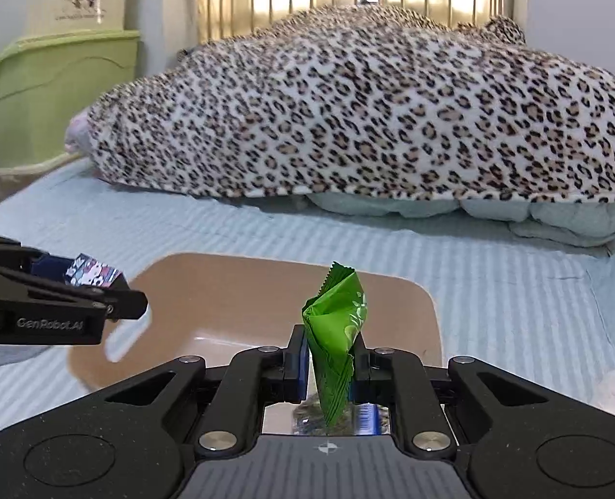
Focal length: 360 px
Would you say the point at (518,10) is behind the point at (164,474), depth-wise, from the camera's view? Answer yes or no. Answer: Yes.
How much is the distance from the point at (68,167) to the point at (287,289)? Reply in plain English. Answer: From the point at (68,167) to the point at (287,289) it is 113.3 cm.
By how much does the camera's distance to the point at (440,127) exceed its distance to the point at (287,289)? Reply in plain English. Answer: In this image, the point at (440,127) is behind the point at (287,289) by roughly 16.9 cm.
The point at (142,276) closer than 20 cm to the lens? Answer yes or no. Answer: No.
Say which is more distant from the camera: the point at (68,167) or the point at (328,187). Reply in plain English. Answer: Comparing the point at (328,187) and the point at (68,167), the more distant object is the point at (68,167).
